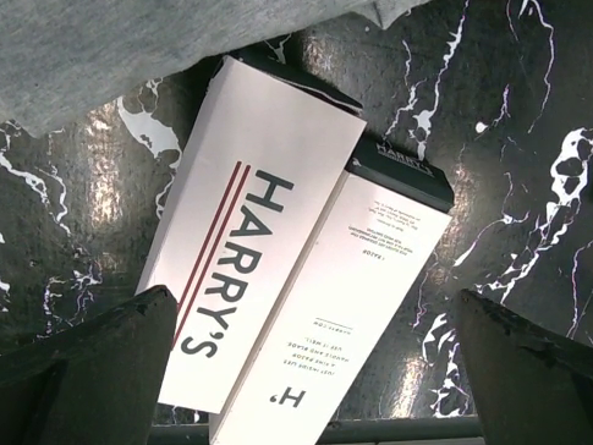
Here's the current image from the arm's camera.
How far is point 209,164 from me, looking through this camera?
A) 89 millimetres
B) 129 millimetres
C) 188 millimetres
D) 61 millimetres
C) 188 millimetres
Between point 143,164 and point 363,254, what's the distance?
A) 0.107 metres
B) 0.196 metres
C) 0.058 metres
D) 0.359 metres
A) 0.107 metres
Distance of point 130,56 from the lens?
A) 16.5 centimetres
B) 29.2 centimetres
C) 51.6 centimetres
A) 16.5 centimetres
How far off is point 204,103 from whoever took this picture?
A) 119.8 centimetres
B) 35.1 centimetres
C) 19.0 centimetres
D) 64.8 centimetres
C) 19.0 centimetres
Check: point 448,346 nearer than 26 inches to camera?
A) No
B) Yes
B) Yes
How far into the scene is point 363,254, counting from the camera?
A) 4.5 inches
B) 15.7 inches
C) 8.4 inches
C) 8.4 inches
